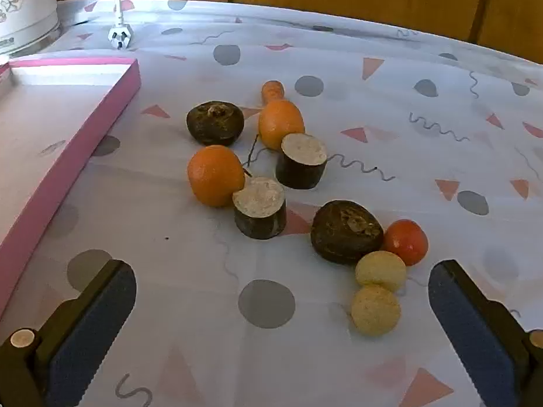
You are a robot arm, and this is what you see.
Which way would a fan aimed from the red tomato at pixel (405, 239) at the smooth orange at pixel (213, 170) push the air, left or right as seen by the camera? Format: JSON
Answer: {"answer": "left"}
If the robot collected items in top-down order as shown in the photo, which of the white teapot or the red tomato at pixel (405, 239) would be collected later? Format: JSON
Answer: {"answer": "the red tomato"}
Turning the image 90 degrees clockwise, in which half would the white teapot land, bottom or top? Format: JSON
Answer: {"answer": "top"}
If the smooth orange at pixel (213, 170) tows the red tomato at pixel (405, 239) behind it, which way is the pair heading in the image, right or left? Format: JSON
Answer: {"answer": "left"}
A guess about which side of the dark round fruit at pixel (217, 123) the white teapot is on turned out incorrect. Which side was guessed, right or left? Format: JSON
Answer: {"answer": "right"}
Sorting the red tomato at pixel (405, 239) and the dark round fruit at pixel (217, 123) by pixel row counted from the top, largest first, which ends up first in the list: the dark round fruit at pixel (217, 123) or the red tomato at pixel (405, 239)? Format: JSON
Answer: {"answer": "the red tomato"}
